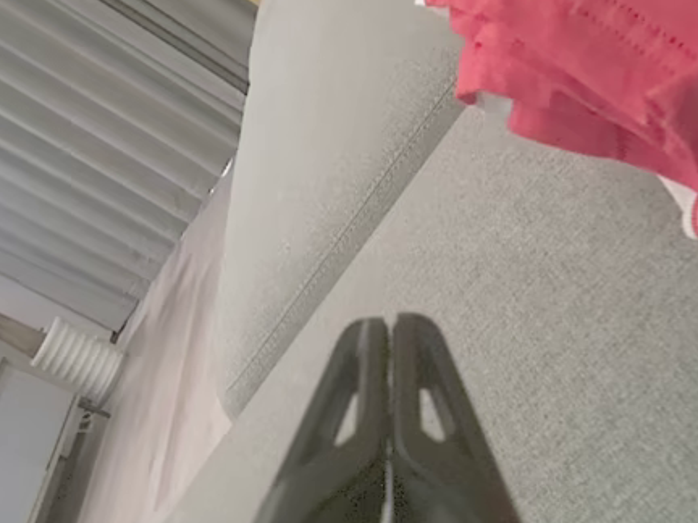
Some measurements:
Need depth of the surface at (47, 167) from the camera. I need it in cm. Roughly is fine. Around 403 cm.
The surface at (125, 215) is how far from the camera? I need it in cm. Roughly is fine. Around 417 cm.
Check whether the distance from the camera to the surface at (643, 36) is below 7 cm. No.
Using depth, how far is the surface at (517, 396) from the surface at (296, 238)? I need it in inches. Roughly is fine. Around 19 in.
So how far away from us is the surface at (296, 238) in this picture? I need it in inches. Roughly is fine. Around 28 in.
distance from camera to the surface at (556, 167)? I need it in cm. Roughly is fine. Around 29 cm.
